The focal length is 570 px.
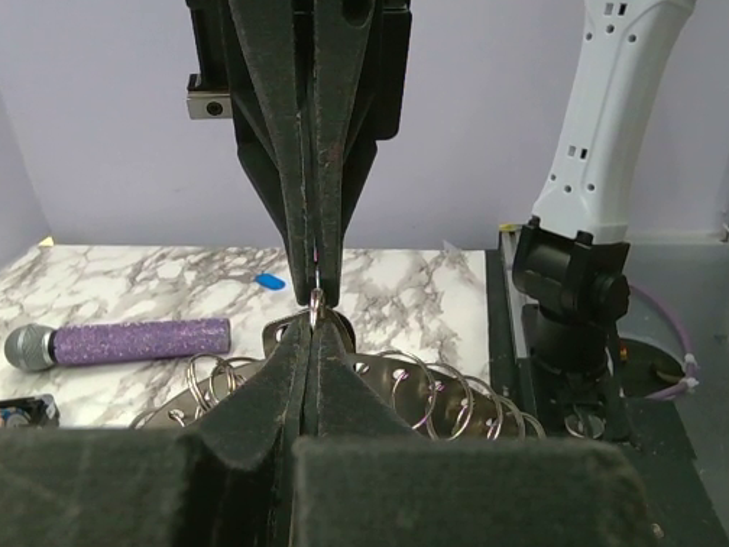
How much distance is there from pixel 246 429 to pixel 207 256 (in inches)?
30.38

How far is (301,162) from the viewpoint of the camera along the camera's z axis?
15.5 centimetres

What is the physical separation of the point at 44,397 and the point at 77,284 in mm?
306

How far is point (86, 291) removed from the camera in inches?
29.56

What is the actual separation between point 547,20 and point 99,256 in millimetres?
703

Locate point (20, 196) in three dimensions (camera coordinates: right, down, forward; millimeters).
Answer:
(-553, -125, 878)

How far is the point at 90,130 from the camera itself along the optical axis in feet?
2.757

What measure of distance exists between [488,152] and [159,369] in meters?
0.499

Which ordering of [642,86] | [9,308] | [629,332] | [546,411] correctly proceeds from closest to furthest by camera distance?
[642,86]
[546,411]
[629,332]
[9,308]

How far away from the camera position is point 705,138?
0.707 meters

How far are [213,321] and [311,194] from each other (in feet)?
1.557

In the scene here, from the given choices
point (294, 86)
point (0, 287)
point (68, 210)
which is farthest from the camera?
point (68, 210)

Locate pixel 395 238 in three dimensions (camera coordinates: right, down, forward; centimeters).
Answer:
(4.5, -5.3, 85.1)

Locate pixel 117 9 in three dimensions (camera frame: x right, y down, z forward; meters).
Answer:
(-0.336, -0.360, 0.746)

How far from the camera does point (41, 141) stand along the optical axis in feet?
2.825

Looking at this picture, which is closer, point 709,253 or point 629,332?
point 629,332

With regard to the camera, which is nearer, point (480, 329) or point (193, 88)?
point (193, 88)

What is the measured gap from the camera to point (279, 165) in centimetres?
15.4

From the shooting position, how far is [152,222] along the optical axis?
90.4cm

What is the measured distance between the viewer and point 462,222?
0.825m

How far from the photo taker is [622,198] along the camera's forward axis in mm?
454

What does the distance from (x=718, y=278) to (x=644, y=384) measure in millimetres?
234
